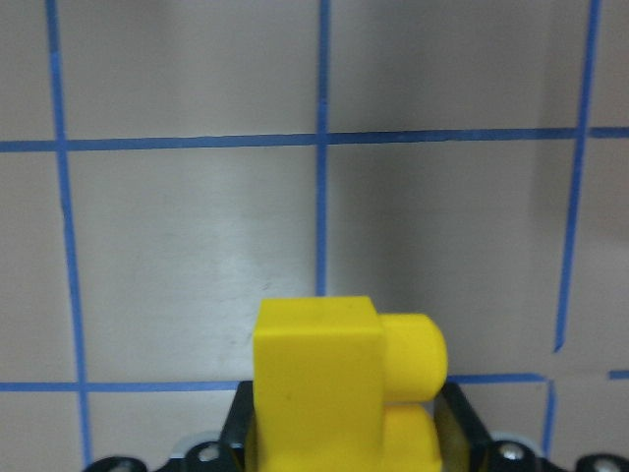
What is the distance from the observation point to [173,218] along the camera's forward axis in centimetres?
43.3

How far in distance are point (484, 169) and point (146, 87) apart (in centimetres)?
31.9

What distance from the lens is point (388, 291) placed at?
0.448 meters

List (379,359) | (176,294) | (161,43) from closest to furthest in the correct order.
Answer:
(379,359) → (161,43) → (176,294)

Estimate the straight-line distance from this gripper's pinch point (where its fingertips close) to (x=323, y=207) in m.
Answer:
0.285

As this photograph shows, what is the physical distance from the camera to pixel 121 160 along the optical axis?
423 mm

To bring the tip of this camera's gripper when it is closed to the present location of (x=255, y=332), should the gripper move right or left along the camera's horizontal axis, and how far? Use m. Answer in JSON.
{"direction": "left", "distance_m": 0.030}

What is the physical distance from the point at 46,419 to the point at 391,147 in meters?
0.443

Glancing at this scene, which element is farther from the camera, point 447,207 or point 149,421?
point 149,421

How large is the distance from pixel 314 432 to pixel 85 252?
1.236 feet

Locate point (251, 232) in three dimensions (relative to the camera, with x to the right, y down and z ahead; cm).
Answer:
(-6.3, -0.5, 43.6)

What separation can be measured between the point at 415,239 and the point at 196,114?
0.773 feet

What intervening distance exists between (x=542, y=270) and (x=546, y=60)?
0.196m

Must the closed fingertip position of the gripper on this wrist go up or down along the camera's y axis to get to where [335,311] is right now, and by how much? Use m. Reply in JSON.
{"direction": "up", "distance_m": 0.034}

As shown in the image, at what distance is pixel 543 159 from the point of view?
1.398 feet

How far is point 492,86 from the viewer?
41.4cm

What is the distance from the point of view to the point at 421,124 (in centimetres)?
41.9

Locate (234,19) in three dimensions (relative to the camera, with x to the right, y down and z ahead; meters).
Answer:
(-0.073, -0.193, 0.402)

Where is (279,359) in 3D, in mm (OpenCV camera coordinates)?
(-11, 35, 132)

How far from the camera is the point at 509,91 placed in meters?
0.415

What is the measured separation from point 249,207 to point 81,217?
159mm

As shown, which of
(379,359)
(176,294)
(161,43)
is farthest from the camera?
(176,294)

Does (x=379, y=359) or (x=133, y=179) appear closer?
(x=379, y=359)

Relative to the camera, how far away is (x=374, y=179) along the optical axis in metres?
0.428

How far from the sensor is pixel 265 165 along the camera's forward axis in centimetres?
42.5

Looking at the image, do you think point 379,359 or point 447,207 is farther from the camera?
point 447,207

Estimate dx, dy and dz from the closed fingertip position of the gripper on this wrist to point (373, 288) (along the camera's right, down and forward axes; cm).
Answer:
(4.3, -0.8, 28.7)
